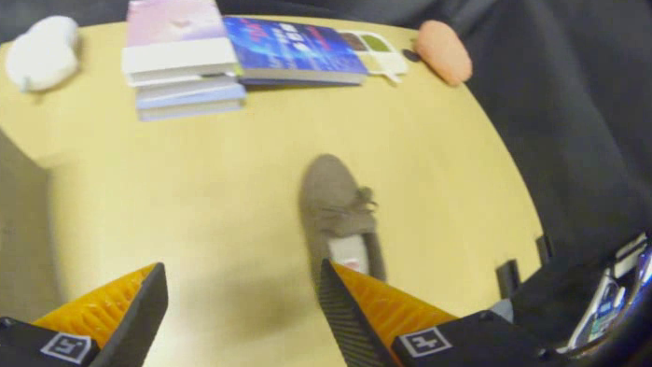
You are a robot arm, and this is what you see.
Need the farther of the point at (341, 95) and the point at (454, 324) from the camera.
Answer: point at (341, 95)
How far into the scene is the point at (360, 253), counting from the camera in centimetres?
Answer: 35.2
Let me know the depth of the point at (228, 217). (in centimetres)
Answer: 37.2
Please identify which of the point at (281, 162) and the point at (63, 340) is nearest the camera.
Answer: point at (63, 340)
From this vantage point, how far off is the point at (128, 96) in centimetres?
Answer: 40.4
